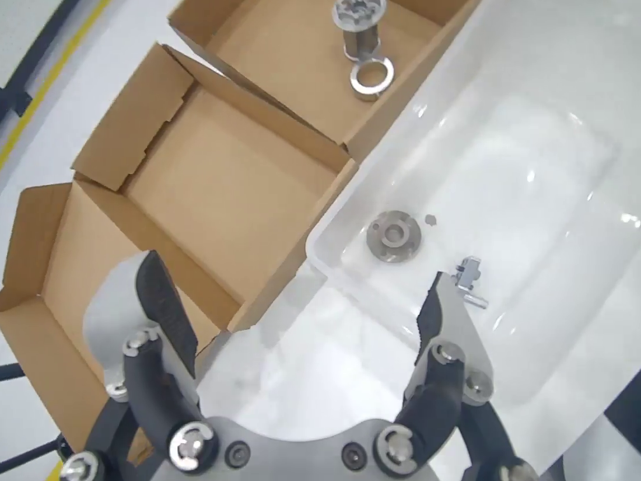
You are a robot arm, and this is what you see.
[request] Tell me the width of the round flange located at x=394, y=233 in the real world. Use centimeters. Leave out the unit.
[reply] 5.5
